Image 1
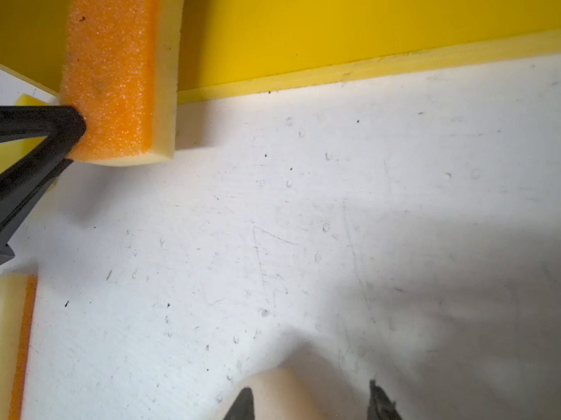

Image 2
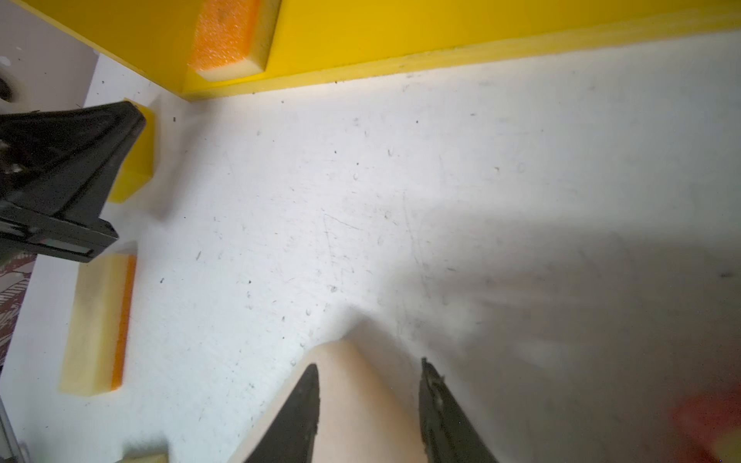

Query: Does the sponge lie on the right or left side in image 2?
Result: left
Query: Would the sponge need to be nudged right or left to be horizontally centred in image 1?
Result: right
